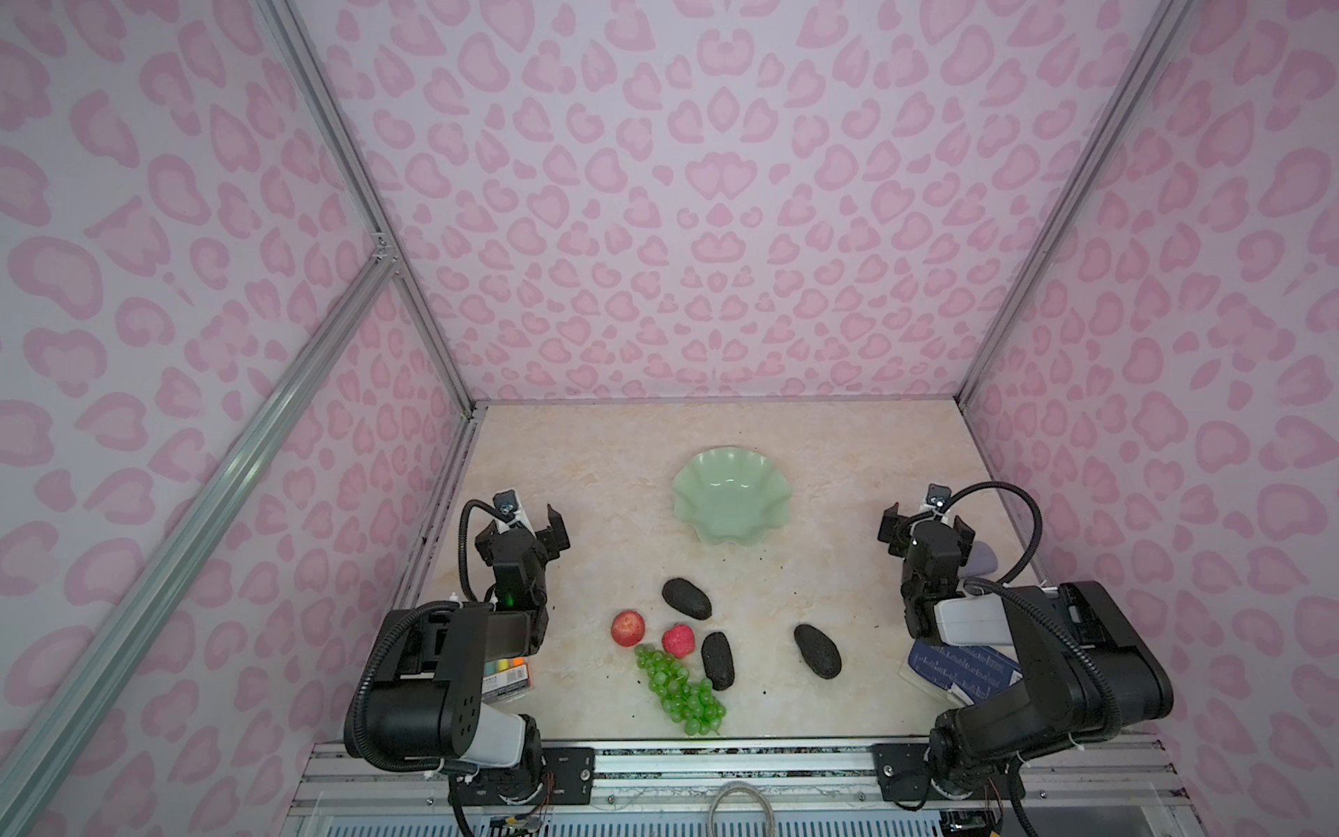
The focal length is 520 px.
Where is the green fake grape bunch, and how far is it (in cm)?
(694, 706), 76.0 cm
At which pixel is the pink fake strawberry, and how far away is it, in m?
(678, 641), 0.830 m
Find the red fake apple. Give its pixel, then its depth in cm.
(628, 628), 84.6 cm
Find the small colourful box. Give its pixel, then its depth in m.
(508, 676), 0.829 m
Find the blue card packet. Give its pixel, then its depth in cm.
(968, 673), 82.1 cm
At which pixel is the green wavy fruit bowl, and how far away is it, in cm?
(727, 494), 105.5 cm
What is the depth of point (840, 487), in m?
1.079
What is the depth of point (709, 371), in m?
1.214
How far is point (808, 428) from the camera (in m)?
1.186
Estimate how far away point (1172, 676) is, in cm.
75.8
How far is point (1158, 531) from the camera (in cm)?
77.6
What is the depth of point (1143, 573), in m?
0.802
